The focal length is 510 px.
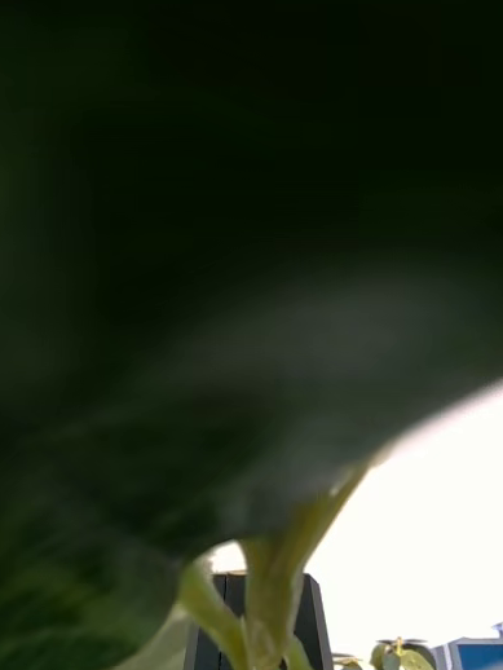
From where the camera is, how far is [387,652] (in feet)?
1.54

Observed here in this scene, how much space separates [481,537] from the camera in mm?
224

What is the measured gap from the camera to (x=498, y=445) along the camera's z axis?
155mm

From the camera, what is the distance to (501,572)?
0.888 ft

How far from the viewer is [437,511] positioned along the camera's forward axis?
199 millimetres

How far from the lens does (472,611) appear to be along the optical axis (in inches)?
13.78

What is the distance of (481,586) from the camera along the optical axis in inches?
11.67

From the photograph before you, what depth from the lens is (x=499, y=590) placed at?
303 mm

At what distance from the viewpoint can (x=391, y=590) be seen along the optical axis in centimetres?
30.0
